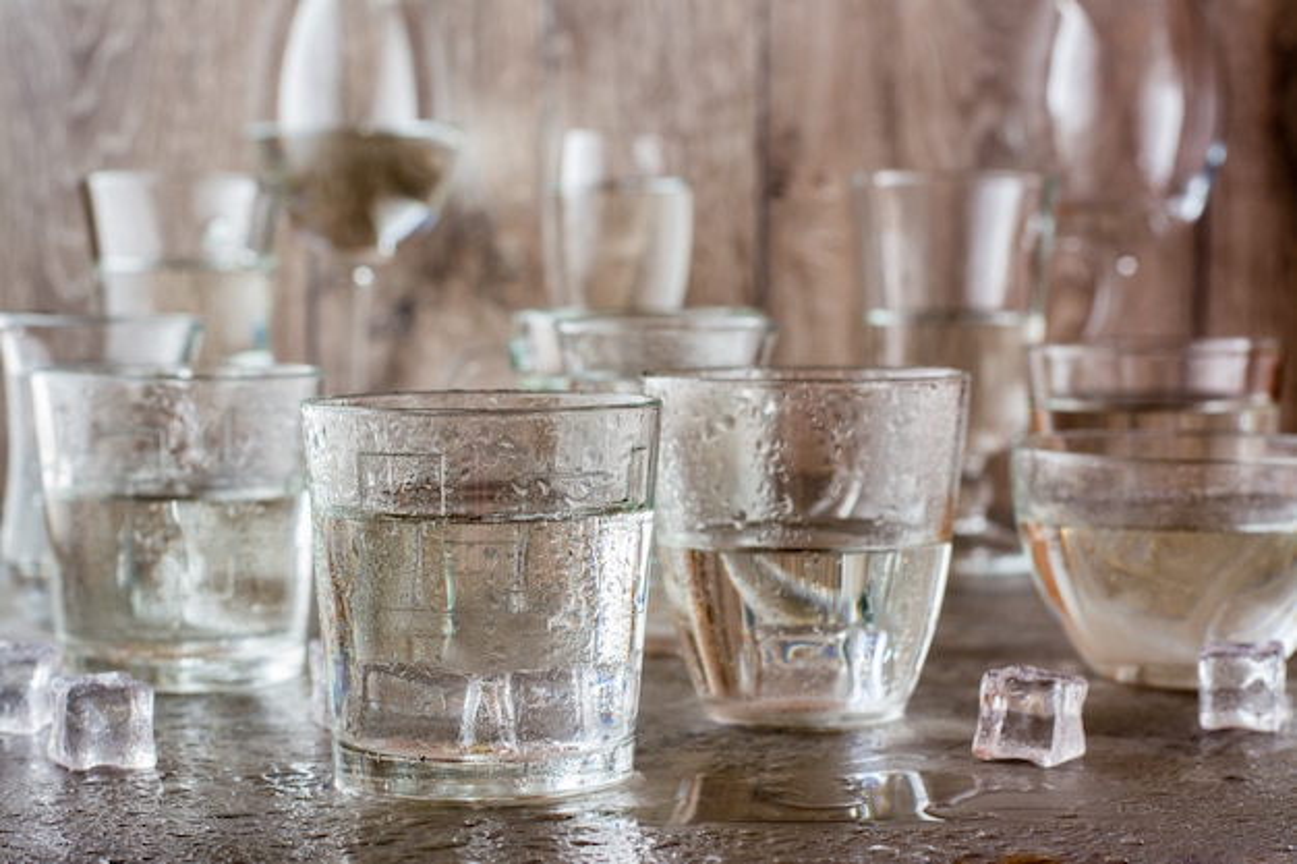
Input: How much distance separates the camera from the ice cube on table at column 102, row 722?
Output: 74.0 cm
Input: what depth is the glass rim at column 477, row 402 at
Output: 74.8 cm
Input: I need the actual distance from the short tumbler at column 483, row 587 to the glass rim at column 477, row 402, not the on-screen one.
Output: 6.2 cm
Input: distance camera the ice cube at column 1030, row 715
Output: 74.9 cm
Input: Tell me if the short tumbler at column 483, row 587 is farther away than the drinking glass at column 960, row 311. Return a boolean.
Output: False
